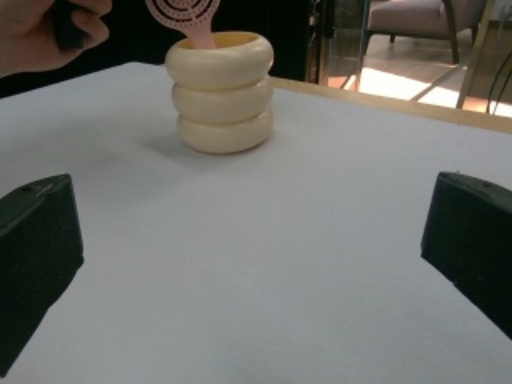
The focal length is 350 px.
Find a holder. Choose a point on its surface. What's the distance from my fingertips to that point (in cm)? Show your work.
Where the fingertips would meet: at (254, 212), depth ≈ 11.2 cm
Holder: at (221, 100), depth ≈ 31.5 cm
Ahead = object depth − fingertip depth = 31.5 − 11.2 = 20.3 cm
Right of the fingertips ≈ -1.3 cm
Down from the fingertips ≈ -9.0 cm
Total distance = √(ahead² + right² + down²) = √(20.3² + (-1.3)² + (-9.0)²) = 22.2 cm
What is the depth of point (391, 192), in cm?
27.1
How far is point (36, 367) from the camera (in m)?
0.175
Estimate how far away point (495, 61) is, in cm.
122.8
